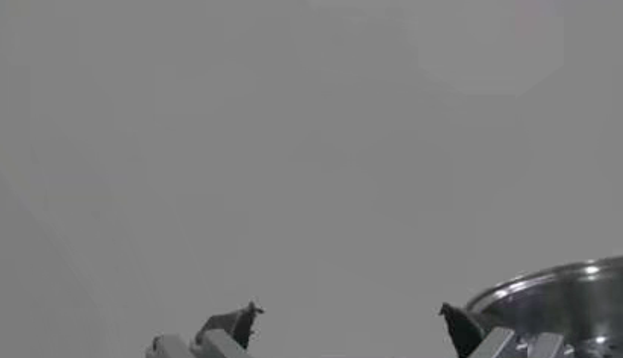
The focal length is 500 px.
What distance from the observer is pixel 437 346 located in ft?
2.132

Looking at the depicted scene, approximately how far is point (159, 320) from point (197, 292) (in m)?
0.061

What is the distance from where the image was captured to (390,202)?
634mm

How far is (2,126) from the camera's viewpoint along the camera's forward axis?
0.613 metres

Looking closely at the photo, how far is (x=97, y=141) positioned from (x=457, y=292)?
493mm

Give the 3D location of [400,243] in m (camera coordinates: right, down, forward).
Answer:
(0.115, 0.083, 0.638)

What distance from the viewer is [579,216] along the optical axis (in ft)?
2.094

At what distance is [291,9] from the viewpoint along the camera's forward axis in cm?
61.7

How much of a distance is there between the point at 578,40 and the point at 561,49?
0.95 inches

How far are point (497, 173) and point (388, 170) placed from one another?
0.142 metres

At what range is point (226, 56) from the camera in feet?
2.026

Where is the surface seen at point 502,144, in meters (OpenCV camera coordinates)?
(0.244, -0.043, 0.632)

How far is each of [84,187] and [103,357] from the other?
0.218m

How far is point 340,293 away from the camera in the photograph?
0.640 metres

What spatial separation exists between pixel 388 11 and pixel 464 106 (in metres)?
0.151

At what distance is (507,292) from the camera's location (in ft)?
1.393

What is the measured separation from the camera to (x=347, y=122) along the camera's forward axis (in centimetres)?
62.6

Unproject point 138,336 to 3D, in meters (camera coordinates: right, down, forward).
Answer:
(-0.221, 0.201, 0.633)
